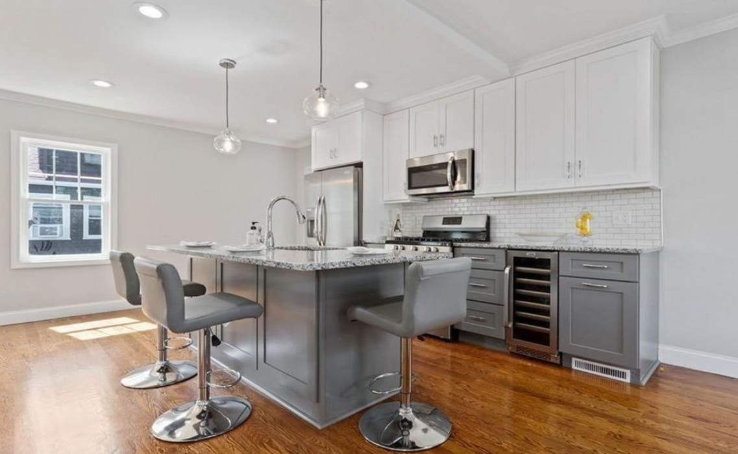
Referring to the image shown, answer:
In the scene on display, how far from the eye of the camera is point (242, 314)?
201 cm

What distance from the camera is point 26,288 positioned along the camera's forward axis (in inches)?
167

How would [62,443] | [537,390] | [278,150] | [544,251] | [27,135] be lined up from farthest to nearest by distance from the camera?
[278,150] > [27,135] > [544,251] > [537,390] > [62,443]

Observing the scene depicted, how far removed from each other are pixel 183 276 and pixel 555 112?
16.2 feet

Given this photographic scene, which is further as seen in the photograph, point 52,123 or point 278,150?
point 278,150

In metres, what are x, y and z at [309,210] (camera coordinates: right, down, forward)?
(-0.78, -0.21, 5.02)

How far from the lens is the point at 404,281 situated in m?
2.45

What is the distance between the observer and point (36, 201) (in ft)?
14.2

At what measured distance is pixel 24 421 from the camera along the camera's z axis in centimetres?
208

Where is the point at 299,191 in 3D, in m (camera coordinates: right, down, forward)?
(-1.20, -0.61, 6.64)

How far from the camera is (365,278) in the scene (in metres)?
2.21

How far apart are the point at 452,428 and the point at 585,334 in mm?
1395

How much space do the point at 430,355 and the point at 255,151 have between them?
14.5 ft

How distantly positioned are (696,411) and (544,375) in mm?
829

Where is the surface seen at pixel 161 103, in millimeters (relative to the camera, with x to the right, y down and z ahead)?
(-2390, -1419, 4410)

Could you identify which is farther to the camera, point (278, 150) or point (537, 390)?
point (278, 150)

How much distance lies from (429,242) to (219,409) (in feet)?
7.64

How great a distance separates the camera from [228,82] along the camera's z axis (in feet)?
12.5

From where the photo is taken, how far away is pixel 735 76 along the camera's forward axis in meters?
2.74

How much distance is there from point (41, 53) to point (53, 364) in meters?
2.51

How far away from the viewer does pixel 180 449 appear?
1838 millimetres

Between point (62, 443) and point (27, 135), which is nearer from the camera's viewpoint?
point (62, 443)

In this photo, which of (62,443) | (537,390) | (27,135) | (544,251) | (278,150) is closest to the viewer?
(62,443)
